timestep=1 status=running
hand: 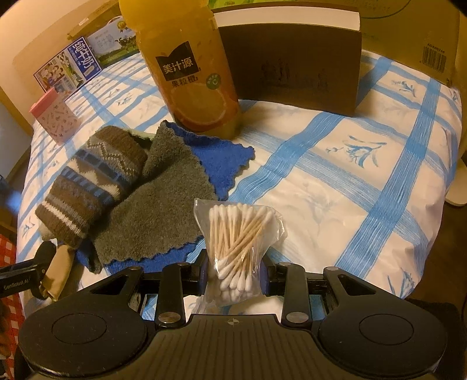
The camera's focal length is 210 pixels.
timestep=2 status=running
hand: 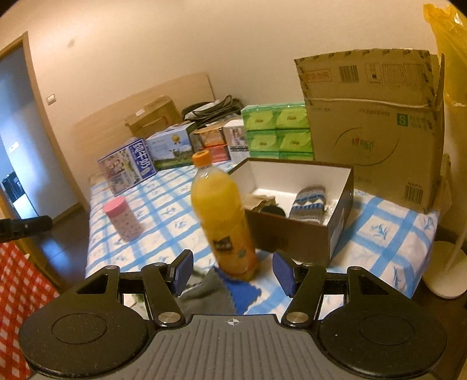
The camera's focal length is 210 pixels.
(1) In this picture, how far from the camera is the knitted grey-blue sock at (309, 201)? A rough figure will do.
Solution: 56 cm.
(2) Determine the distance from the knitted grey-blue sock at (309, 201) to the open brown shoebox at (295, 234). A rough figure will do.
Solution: 18 cm.
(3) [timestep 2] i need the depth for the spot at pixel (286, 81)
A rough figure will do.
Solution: 124 cm.
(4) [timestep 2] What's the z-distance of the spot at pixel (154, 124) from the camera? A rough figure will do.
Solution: 154 cm.
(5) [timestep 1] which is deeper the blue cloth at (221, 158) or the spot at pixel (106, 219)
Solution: The blue cloth at (221, 158).
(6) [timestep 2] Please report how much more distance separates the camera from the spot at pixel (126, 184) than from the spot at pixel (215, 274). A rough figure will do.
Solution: 68 cm.
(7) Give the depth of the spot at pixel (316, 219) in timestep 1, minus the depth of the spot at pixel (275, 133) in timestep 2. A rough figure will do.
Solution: -57 cm.
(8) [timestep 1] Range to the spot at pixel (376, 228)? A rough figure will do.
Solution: 16 cm.
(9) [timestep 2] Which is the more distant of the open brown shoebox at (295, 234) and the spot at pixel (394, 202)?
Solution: The spot at pixel (394, 202).
